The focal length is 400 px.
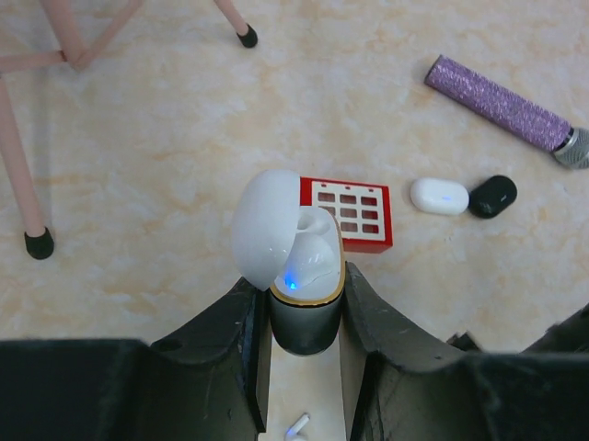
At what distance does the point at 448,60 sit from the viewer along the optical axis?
1.556 feet

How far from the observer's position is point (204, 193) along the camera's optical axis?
1.289ft

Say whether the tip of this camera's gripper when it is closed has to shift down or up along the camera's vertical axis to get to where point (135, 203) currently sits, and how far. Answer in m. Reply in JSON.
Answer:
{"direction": "up", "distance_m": 0.035}

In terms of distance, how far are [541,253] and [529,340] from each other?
0.345ft

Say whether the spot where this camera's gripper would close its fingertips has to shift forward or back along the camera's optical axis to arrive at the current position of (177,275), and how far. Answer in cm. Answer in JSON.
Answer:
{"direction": "forward", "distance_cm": 21.4}

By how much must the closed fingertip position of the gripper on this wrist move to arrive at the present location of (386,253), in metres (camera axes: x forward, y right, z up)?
(0.265, 0.093, -0.015)

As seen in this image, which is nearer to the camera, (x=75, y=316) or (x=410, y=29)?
(x=75, y=316)

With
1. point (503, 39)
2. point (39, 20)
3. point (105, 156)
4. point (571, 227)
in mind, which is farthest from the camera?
point (503, 39)

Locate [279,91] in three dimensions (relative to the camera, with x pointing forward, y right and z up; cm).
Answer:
(44.9, -1.7, 14.6)

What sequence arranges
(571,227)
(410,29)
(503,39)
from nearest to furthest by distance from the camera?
(571,227) → (410,29) → (503,39)

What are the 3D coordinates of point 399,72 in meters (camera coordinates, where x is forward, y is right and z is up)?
(0.497, 0.133, 0.188)

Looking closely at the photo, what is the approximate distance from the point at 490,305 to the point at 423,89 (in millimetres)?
272

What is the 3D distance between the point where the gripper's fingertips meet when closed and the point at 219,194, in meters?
0.26

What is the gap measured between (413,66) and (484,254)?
9.93 inches

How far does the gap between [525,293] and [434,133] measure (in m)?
0.21

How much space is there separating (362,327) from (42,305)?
334 mm

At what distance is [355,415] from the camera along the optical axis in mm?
89

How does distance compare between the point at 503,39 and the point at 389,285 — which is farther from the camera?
the point at 503,39

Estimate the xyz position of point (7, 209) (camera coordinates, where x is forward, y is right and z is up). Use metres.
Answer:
(0.350, -0.250, 0.009)

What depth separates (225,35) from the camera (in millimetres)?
458

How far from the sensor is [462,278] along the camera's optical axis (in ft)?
1.39

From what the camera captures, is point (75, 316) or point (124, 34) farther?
point (124, 34)

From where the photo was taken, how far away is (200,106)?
42.2cm

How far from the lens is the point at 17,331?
32.3 centimetres

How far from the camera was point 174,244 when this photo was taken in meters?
0.37

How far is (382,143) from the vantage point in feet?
1.50

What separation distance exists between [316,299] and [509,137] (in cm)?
49.3
